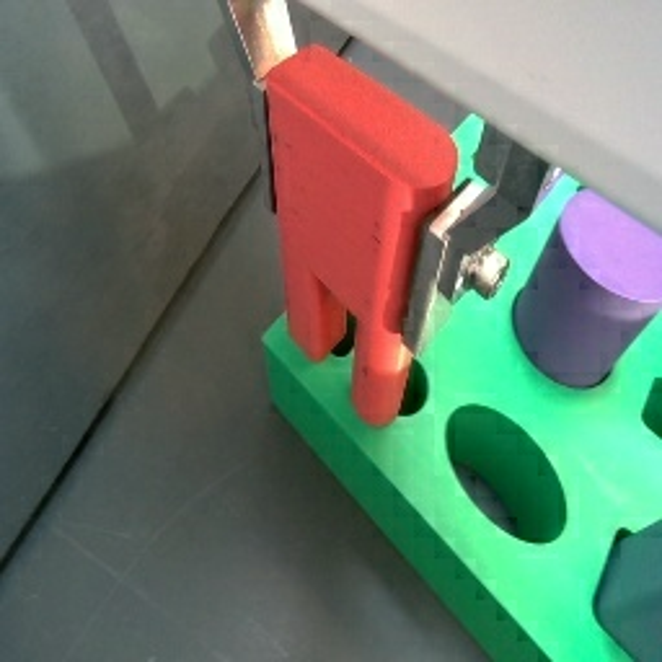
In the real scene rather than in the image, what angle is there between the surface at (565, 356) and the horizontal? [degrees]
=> 90°
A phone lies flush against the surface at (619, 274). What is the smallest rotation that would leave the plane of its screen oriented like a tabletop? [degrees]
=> 1°
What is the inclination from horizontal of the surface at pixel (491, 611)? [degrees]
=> 90°
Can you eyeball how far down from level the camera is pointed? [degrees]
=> 54°
